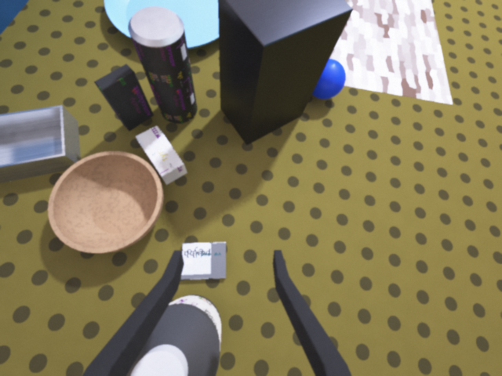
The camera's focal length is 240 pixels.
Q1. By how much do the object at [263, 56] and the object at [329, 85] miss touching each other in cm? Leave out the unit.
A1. 2.8

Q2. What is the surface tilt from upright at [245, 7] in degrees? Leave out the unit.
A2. 90

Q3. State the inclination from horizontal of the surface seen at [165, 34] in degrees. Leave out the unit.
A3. 2

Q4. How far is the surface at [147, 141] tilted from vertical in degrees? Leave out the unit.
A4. 90

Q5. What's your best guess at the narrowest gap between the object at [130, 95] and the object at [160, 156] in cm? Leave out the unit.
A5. 3.1

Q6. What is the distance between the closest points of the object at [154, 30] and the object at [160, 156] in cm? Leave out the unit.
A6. 2.4

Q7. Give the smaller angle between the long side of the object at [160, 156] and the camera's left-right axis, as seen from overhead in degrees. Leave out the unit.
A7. 54

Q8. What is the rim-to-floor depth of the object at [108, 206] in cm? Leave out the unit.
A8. 3.7

